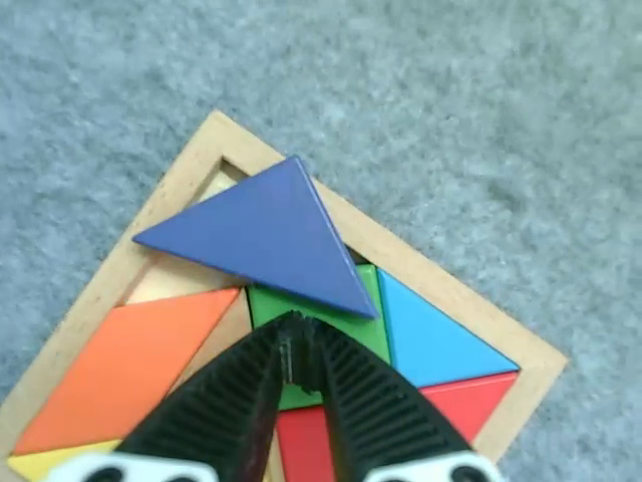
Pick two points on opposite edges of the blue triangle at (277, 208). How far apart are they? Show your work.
Physical size ≈ 3.3 cm
Opposite edges: (254, 281), (294, 156)
Size in pixels = √((294 − 254)² + (281 − 156)²) = 131 px
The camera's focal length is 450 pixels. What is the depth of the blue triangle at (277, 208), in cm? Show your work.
Depth = focal length × physical size / size in pixels = 450 × 3.3 / 131 = 11.3 cm
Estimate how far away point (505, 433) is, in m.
0.125
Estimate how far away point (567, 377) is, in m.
0.134
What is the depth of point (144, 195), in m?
0.130
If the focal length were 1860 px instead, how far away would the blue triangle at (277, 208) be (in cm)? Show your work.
Depth = focal length × physical size / size in pixels = 1860 × 3.3 / 131 = 46.9 cm
